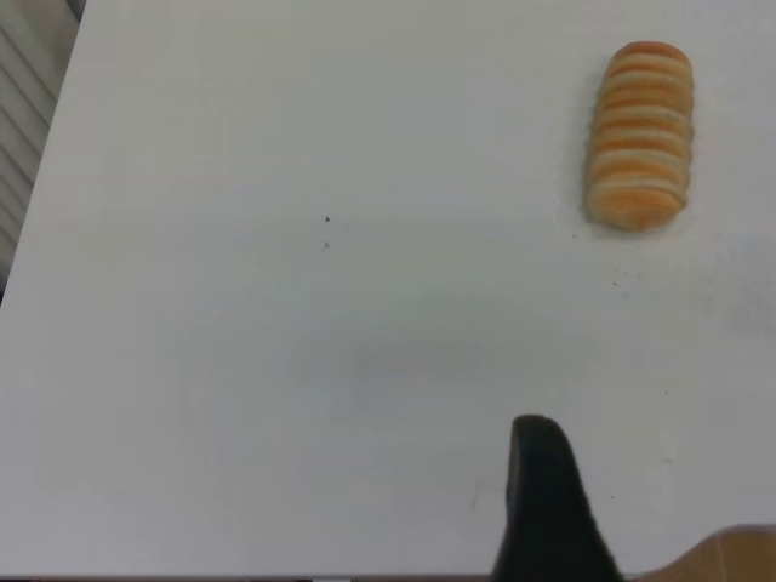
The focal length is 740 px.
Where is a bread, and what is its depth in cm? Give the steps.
Location: (639, 154)
Edges: (592, 132), (691, 140)
Apparent size = √((691 − 592)² + (140 − 132)²) = 99 px
True size ≈ 6.2 cm
Depth = focal length × true size / apparent size = 740 × 6.2 / 99 = 46.3 cm
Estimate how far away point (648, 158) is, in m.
0.469
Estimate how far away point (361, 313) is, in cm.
47.5
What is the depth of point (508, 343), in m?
0.461
